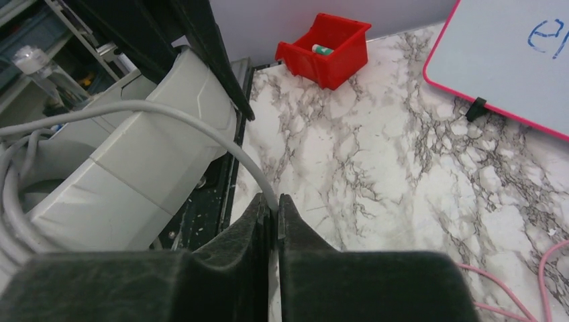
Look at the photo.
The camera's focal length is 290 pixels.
Question: What's the distance from my viewpoint to point column 109, row 225? [centimetres]
Answer: Around 10.5 cm.

Question: depth from camera for point column 543, row 279
[centimetres]
Answer: I'd say 29.0 cm.

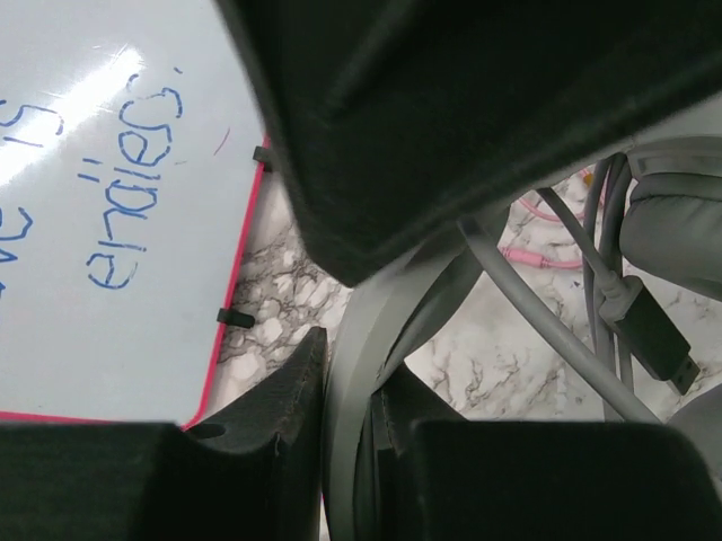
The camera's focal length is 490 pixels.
Question: What's the distance from my viewpoint to point column 686, row 269? [centimetres]
Answer: Around 11.7 cm.

Question: depth from camera for point column 116, row 283
[centimetres]
Answer: I'd say 41.6 cm.

